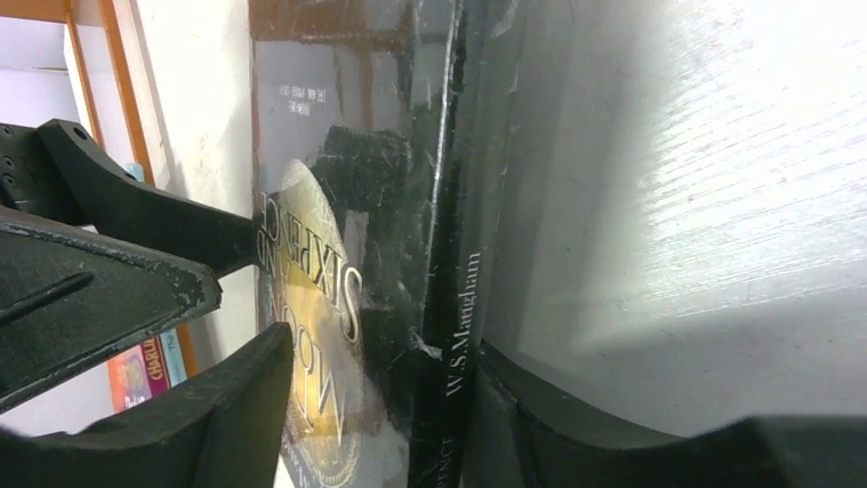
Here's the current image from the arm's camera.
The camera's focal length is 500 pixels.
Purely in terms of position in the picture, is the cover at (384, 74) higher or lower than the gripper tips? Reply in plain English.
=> In the picture, the cover at (384, 74) appears higher than the gripper tips.
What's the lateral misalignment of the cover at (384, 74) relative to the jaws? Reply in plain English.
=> Looks like 0.4cm to the right.
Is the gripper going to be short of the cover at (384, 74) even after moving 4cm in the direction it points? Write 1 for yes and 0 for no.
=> 0
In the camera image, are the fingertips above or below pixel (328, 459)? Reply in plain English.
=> In the camera image, the fingertips are above pixel (328, 459).
